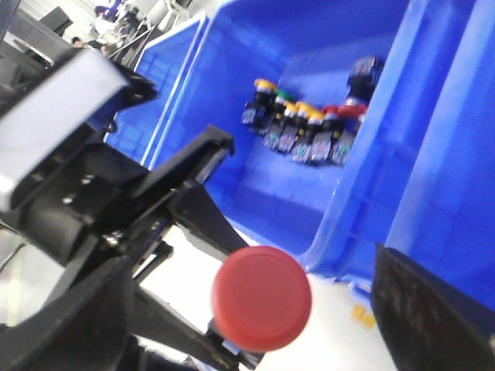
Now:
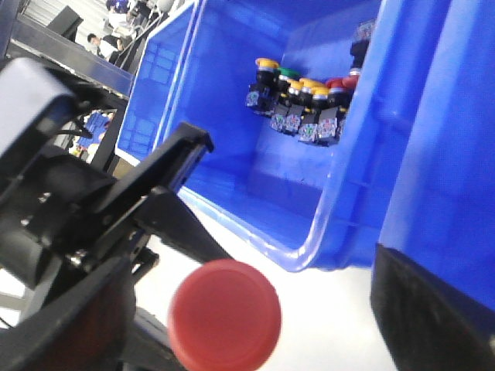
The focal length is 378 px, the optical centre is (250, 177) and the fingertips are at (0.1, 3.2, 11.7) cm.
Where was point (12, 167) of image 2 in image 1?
[66, 148]
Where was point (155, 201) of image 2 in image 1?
[187, 193]
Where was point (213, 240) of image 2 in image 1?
[237, 234]
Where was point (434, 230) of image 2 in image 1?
[432, 242]
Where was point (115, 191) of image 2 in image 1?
[149, 181]
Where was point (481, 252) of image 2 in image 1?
[472, 266]
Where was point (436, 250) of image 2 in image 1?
[433, 260]
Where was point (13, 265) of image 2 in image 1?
[45, 240]
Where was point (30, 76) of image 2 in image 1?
[100, 66]
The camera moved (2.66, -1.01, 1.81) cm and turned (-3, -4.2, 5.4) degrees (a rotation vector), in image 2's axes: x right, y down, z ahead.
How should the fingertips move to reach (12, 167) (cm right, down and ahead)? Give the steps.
Same point in image 1: (66, 148)
Lens distortion: small
With the camera's turn undone = (66, 148) rotated by (3, 4.2, -5.4) degrees = (96, 145)
Shift in x = 96 - 12 = 84 px
Pixels from centre = 96 - 250 = -154 px
Depth = (focal length · move right - pixels from centre · move ahead) / shift = (378 · 2.66 - (-154) · 1.81) / 84 = (1005.48 - (-278.74)) / 84 = 1284.22 / 84 = 15.3 cm
Right of the camera = (x - centre x) · depth / focal length = (12 - 250) · 15.3 / 378 = -9.6 cm
Down from the camera = (y - centre y) · depth / focal length = (167 - 177) · 15.3 / 378 = -0.4 cm
Offset = (right, down, depth) - fingertips = (-9.6, -0.4, 15.3) - (0.1, 3.2, 11.7) = (-9.7, -3.6, 3.6) cm
Would closing now pinch that exact spot? no
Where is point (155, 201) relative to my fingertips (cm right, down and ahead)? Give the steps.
Same point in image 1: (187, 193)
Lens distortion: small
With the camera's turn undone = (187, 193) rotated by (3, 4.2, -5.4) degrees = (216, 178)
Shift in x = 216 - 155 = 61 px
Pixels from centre = 216 - 250 = -34 px
Depth = (focal length · move right - pixels from centre · move ahead) / shift = (378 · 2.66 - (-34) · 1.81) / 61 = (1005.48 - (-61.54)) / 61 = 1067.02 / 61 = 17.5 cm
Right of the camera = (x - centre x) · depth / focal length = (155 - 250) · 17.5 / 378 = -4.4 cm
Down from the camera = (y - centre y) · depth / focal length = (201 - 177) · 17.5 / 378 = 1.1 cm
Offset = (right, down, depth) - fingertips = (-4.4, 1.1, 17.5) - (0.1, 3.2, 11.7) = (-4.5, -2.1, 5.8) cm
Would closing now pinch that exact spot? no
